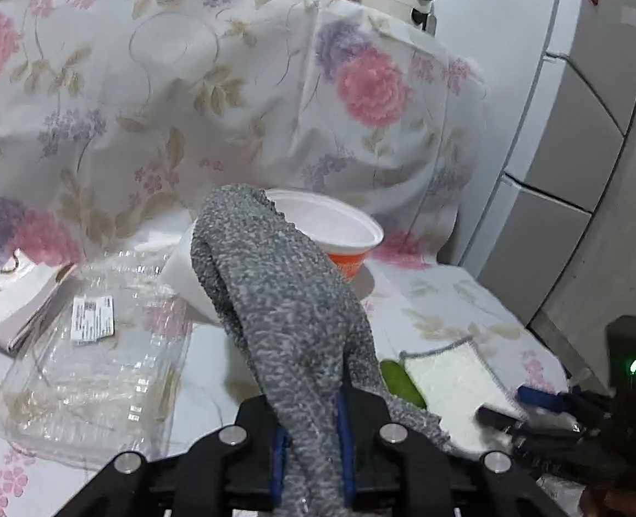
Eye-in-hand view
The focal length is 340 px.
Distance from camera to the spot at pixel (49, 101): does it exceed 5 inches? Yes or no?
yes
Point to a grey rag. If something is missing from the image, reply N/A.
(278, 314)
